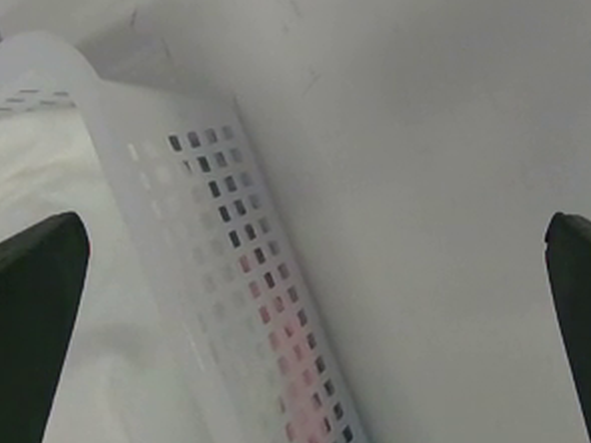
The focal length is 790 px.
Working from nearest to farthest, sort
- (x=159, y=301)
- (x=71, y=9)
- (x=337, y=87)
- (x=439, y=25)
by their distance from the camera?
(x=159, y=301)
(x=439, y=25)
(x=337, y=87)
(x=71, y=9)

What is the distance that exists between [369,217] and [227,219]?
2.38 inches

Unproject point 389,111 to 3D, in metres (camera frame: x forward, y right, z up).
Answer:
(0.311, 0.038, 0.044)

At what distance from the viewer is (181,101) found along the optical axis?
314mm

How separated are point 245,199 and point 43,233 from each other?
0.195 meters

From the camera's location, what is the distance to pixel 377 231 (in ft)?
1.080

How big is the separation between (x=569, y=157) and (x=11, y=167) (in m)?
0.216

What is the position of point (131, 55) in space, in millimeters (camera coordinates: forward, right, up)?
(387, -82, 83)

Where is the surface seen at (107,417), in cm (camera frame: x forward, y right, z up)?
(29.3, -6.8, -7.0)

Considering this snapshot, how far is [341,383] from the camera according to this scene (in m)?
0.347

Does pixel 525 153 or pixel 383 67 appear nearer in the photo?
pixel 525 153

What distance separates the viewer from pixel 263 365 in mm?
299

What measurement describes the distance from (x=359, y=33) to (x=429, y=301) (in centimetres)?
11.2

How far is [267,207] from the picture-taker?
0.343 metres

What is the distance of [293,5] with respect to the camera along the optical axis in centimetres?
32.4

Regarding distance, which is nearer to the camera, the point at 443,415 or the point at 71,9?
the point at 443,415

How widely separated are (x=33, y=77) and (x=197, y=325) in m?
0.105

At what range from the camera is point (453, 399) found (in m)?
0.330

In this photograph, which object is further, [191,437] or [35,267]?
[191,437]

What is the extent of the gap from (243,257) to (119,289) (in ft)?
0.158

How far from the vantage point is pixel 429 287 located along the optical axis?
1.056 ft

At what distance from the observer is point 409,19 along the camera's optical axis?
0.294 meters

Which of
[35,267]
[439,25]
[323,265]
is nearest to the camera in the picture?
[35,267]
